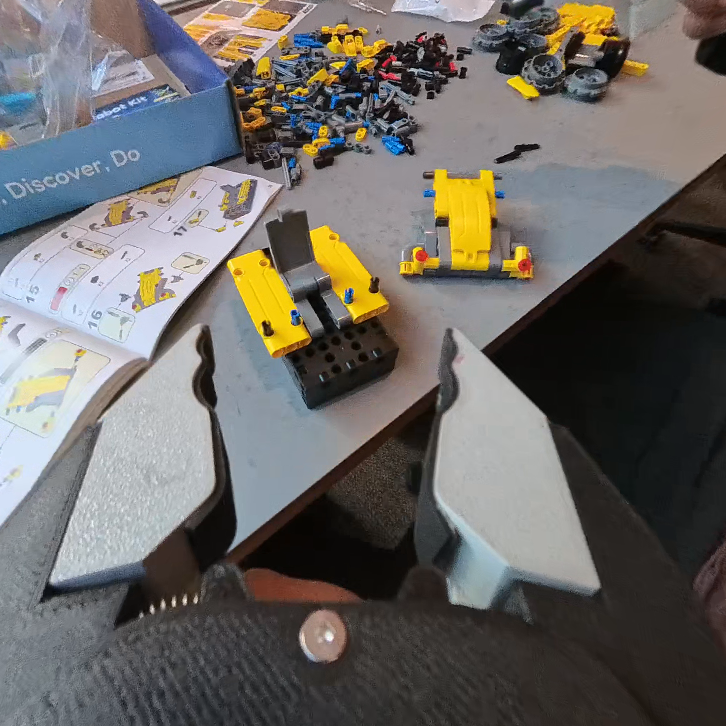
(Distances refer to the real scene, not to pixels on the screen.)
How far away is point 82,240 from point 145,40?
29.7 centimetres

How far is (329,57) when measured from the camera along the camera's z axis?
1.378ft

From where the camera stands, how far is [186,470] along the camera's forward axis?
0.074 metres

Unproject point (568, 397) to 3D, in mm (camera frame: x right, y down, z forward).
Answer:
(185, 31, 376)

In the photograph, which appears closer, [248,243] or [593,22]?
[248,243]

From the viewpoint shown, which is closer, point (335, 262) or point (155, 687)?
point (155, 687)

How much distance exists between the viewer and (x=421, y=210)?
0.309 m

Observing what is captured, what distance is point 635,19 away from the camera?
0.215 metres

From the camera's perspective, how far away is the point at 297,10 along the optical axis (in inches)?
19.38

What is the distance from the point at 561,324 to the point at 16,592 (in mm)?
436

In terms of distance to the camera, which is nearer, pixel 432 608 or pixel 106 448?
pixel 432 608

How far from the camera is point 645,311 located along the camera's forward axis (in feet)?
1.296

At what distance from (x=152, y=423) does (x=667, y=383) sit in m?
0.402

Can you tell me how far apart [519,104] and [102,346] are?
0.424 metres

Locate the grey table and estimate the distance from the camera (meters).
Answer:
(568, 134), 0.369 meters

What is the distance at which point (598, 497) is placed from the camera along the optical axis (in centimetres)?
7.6

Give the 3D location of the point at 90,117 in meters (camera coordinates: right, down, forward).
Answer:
(-0.241, -0.217, 0.324)

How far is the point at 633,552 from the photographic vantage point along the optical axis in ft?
0.222
